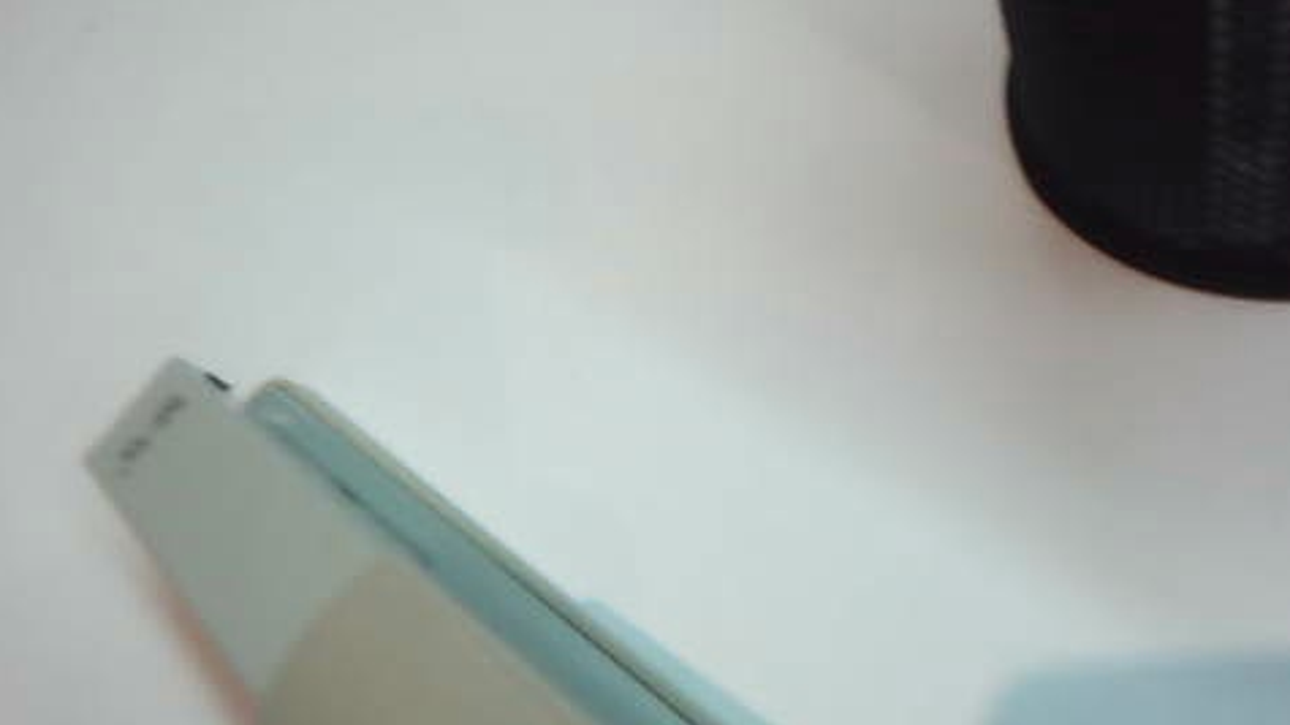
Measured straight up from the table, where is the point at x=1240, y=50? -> It's 3.3 cm up.
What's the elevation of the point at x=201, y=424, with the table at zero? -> It's 2.0 cm up.
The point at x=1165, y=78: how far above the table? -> Its height is 2.7 cm.
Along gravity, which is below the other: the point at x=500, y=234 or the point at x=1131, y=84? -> The point at x=500, y=234 is lower.
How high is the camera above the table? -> It's 15.9 cm up.
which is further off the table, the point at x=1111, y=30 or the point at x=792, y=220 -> The point at x=1111, y=30 is higher.
